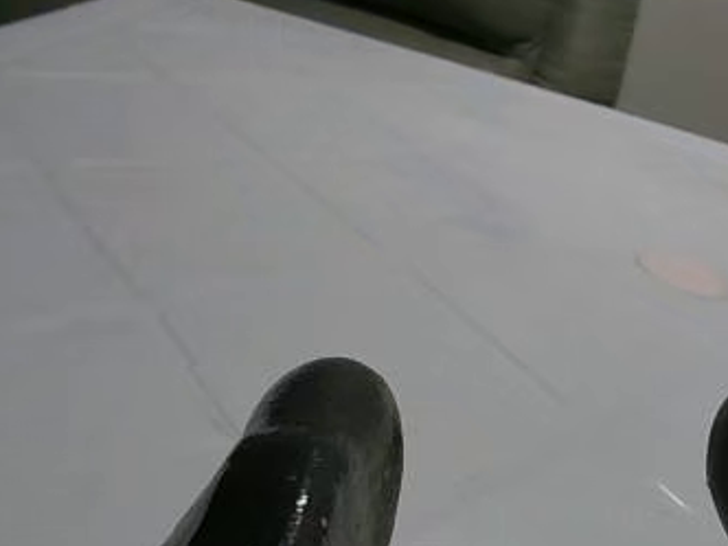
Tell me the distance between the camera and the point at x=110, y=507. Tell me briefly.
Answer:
Around 19.9 centimetres.
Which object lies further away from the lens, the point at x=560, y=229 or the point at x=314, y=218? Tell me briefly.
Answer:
Looks like the point at x=560, y=229.
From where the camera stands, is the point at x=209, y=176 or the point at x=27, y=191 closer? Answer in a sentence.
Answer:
The point at x=27, y=191 sits closer.
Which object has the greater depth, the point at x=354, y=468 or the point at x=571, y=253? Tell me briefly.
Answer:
The point at x=571, y=253, by depth.
